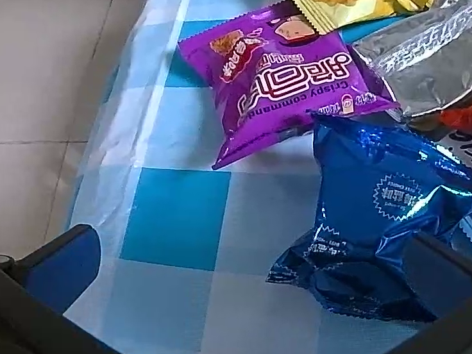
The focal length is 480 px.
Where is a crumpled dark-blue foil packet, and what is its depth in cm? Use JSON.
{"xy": [370, 226], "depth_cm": 17.8}
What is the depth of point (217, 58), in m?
0.274
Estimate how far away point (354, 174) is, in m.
0.189
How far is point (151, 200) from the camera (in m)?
0.259
